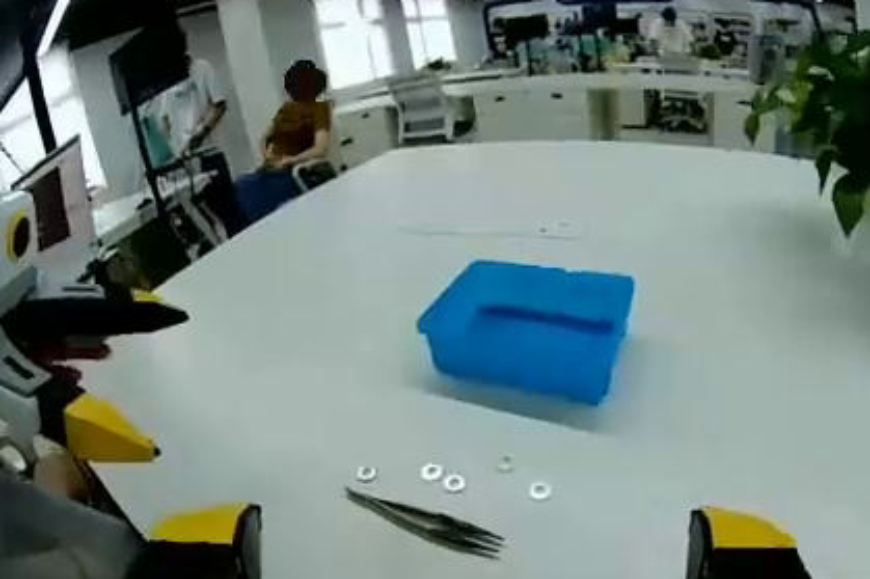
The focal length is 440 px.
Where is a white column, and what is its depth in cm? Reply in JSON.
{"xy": [268, 19], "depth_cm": 340.7}
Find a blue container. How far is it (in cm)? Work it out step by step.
Position in the image: (532, 328)
Edge pixels: (432, 304), (619, 342)
Apparent size = √((619 - 432)² + (342 - 304)²) = 191 px
Physical size ≈ 17.5 cm
Depth = focal length · physical size / apparent size = 440 · 17.5 / 191 = 40.3 cm
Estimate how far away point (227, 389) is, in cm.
40.6
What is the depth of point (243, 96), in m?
3.91
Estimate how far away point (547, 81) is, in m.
2.48
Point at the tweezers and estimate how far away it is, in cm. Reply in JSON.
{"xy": [439, 528], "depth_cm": 25.7}
